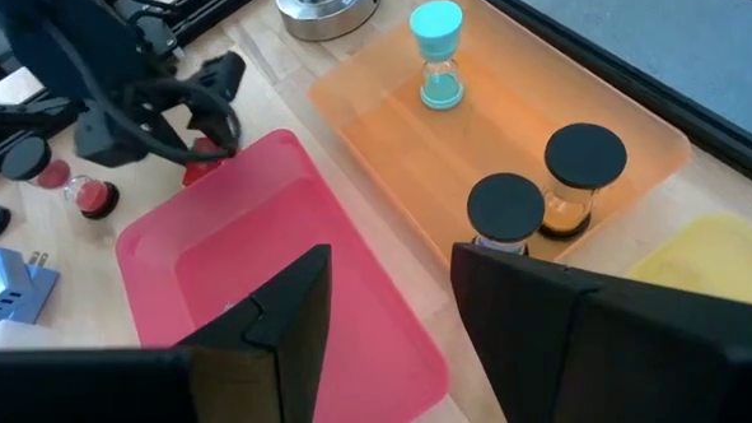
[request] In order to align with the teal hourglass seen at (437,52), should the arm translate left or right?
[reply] Right.
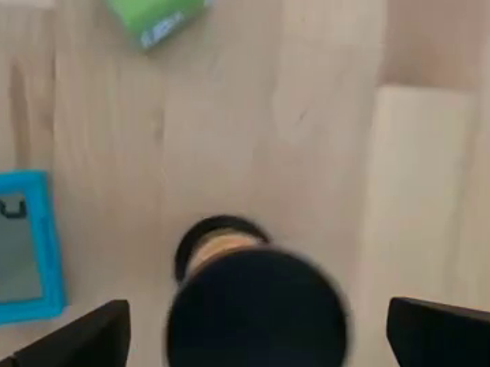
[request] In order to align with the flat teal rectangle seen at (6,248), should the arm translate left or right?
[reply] Left.
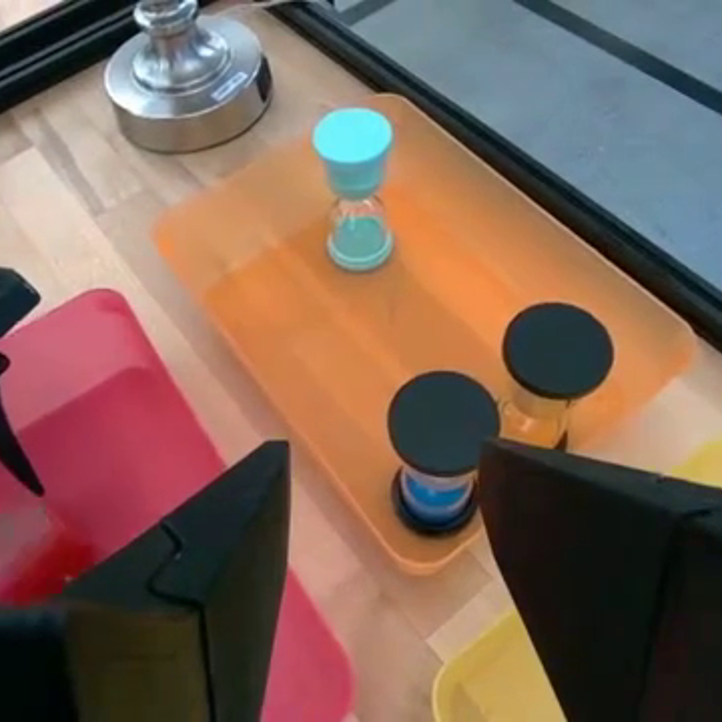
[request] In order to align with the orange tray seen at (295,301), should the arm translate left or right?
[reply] Left.
